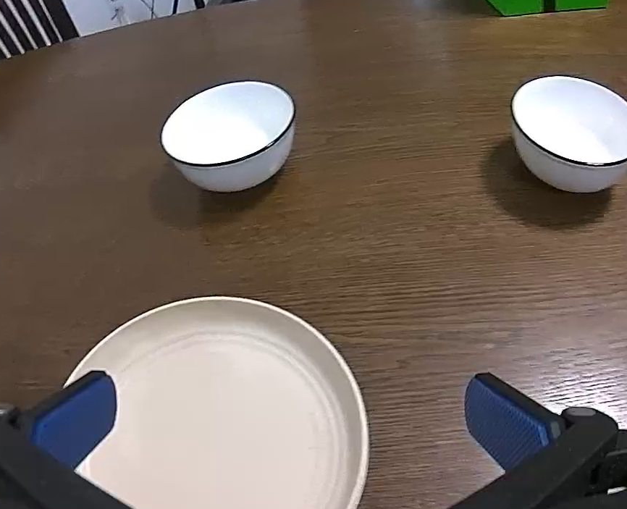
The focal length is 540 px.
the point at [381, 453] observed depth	12.2 inches.
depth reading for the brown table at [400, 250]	15.9 inches.
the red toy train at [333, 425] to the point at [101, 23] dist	Red toy train not found.
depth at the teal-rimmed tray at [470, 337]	Not visible.
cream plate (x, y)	[234, 409]
